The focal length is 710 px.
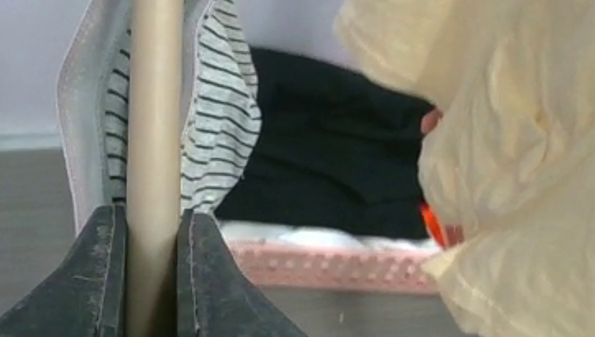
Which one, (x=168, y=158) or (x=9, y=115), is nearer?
(x=168, y=158)

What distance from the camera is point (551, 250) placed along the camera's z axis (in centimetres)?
40.0

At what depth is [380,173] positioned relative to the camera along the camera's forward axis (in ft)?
2.263

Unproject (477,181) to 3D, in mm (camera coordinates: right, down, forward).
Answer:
(94, 7, 409)

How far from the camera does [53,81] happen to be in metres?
0.691

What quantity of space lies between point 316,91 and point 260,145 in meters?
0.076

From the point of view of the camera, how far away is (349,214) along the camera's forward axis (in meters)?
0.657

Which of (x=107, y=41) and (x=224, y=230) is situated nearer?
(x=107, y=41)

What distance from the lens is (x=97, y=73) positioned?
0.153 meters

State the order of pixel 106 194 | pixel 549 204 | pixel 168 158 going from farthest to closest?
pixel 549 204 > pixel 106 194 > pixel 168 158

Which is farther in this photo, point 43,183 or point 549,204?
point 43,183

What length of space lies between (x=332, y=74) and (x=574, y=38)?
1.246ft

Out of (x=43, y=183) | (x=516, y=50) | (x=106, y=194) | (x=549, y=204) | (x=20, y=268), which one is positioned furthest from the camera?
(x=43, y=183)

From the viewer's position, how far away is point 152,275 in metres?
0.103

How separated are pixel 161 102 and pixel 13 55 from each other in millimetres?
589

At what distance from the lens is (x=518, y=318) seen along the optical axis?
43.0 centimetres

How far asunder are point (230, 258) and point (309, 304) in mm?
563

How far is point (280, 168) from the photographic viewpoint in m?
0.678

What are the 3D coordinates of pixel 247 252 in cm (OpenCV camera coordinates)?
(-4.5, 7.1, 61.2)

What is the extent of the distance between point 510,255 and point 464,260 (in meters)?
0.029

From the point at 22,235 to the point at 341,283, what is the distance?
304mm

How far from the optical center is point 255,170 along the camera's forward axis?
67.6 centimetres

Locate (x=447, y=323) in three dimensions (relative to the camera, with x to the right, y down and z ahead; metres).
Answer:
(0.130, 0.138, 0.681)
